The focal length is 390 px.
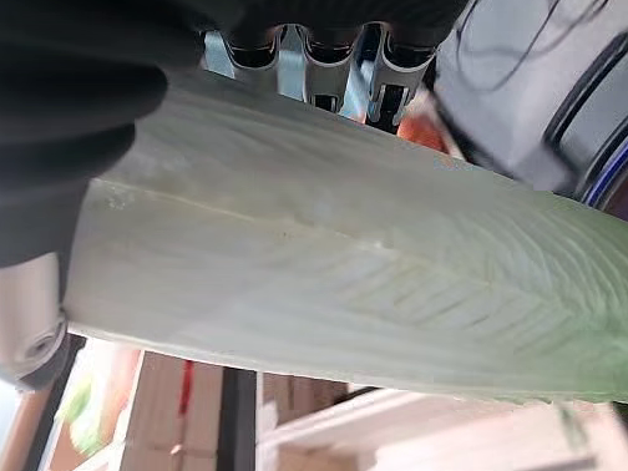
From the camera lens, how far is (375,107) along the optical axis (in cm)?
15.0

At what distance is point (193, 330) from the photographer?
95 mm

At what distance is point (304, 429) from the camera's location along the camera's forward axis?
0.52 m

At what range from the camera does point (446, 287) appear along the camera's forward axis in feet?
0.36

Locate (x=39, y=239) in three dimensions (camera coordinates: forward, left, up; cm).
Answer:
(6.0, 4.3, -0.1)

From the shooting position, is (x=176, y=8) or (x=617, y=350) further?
(x=617, y=350)

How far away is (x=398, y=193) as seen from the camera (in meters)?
0.11

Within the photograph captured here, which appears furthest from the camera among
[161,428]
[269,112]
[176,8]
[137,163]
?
[161,428]

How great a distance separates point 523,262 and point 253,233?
3.33 inches

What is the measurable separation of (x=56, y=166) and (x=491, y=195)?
121mm

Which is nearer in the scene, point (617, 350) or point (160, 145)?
point (160, 145)

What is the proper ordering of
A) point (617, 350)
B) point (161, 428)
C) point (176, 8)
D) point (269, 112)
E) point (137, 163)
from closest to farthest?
point (176, 8) → point (137, 163) → point (269, 112) → point (617, 350) → point (161, 428)

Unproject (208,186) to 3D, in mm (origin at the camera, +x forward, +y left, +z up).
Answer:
(85, 23, 11)

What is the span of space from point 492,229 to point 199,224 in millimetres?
87

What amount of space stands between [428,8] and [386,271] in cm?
5.9

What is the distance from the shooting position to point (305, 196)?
9.5 cm

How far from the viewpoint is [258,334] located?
0.10m

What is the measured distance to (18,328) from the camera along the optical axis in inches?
2.72

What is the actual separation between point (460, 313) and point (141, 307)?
0.09 m

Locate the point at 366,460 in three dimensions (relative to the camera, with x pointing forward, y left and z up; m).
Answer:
(0.581, -0.077, -0.333)

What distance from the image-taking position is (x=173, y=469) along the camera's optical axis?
489 mm

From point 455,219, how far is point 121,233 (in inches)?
3.47

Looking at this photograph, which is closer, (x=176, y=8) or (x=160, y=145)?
(x=176, y=8)
